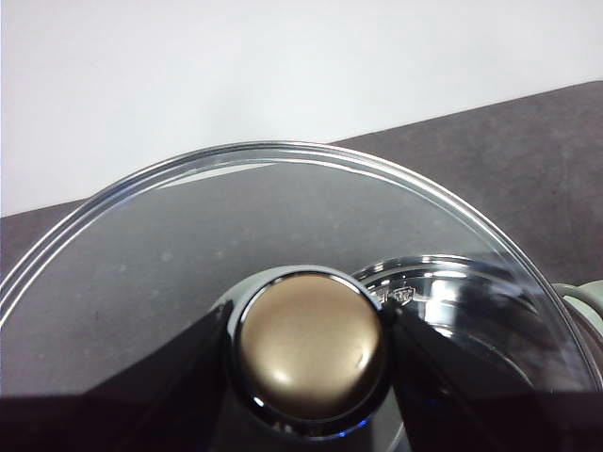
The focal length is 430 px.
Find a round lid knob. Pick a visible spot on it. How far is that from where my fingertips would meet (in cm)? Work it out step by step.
Where the fingertips would meet: pixel (308, 312), depth ≈ 13.3 cm
Round lid knob: pixel (311, 333), depth ≈ 10.8 cm
Ahead = object depth − fingertip depth = 10.8 − 13.3 = -2.5 cm
Right of the fingertips ≈ 0.1 cm
Down from the fingertips ≈ 0.0 cm
Total distance = √(ahead² + right² + down²) = √((-2.5)² + 0.1² + 0.0²) = 2.5 cm
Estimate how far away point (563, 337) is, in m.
0.176
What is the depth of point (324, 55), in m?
0.707
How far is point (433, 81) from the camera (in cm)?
79.4
